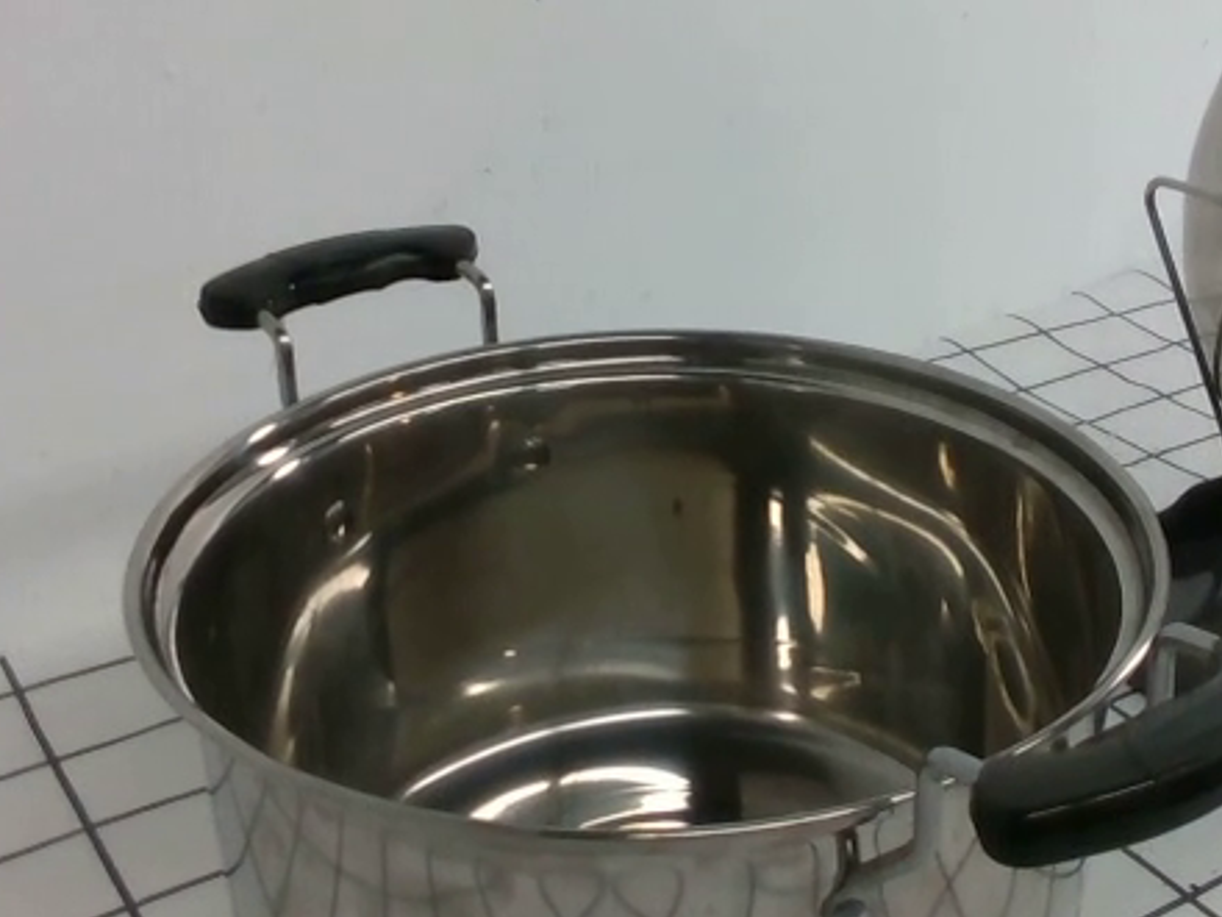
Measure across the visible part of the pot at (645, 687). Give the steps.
Real size ≈ 20.8 cm
Opposite edges: (129, 623), (1077, 902)
Size in the image = √((1077 - 129)² + (902 - 623)²) = 988 px
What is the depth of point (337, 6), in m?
0.55
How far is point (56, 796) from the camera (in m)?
0.50
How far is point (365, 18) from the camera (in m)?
0.56
